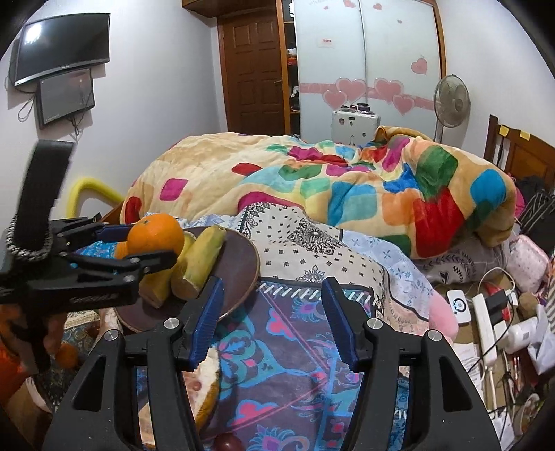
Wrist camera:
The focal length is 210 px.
Given the spot at (313,208) and the spot at (226,152), the farther one from the lens is the spot at (226,152).
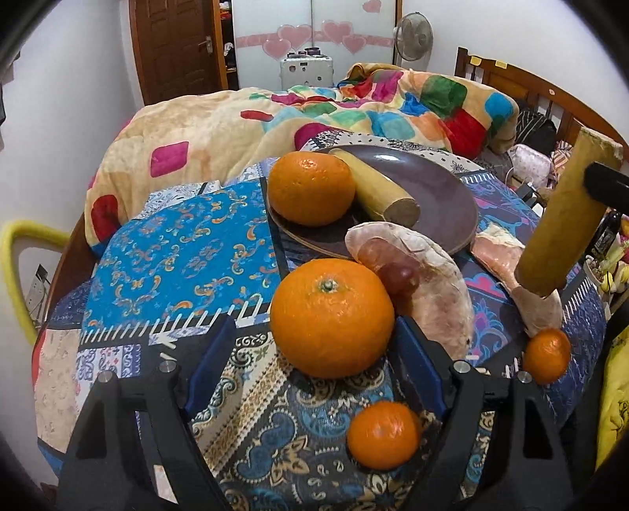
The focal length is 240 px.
Given the spot at (411,85) and the spot at (170,264), the farther one from the lens is the spot at (411,85).
